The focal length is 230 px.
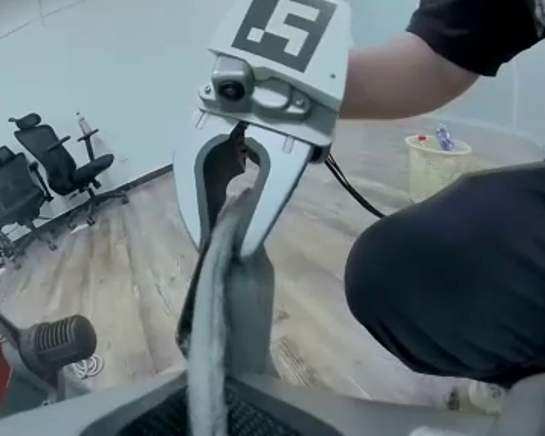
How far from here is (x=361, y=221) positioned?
992 millimetres

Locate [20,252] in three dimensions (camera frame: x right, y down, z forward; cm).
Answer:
(-234.1, 23.0, 133.0)

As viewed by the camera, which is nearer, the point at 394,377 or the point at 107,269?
the point at 394,377

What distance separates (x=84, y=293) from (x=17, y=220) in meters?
1.281

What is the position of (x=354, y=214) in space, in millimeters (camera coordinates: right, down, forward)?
(359, -21, 1051)

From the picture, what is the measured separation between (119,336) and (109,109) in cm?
238.9

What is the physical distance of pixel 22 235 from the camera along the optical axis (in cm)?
154.8

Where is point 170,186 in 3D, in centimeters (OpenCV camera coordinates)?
(-90.8, -31.2, 197.7)

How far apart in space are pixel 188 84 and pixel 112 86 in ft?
2.749

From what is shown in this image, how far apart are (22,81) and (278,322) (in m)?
3.012

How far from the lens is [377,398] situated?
16.02 inches

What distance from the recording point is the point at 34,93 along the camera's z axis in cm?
141.5

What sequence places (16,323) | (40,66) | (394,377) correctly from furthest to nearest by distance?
(40,66)
(16,323)
(394,377)

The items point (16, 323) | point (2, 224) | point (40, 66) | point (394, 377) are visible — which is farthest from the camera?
point (40, 66)

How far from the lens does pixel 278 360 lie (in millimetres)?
503

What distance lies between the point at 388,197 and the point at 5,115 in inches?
127.51

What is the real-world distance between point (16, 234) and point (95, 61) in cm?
207.8

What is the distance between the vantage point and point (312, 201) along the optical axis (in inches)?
47.74

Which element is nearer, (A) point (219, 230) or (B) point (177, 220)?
(A) point (219, 230)

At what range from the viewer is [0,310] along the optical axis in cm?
66.5

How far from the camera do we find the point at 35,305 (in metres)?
0.705

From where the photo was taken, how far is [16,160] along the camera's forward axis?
1.377 metres

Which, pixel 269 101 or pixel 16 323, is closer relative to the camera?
pixel 269 101
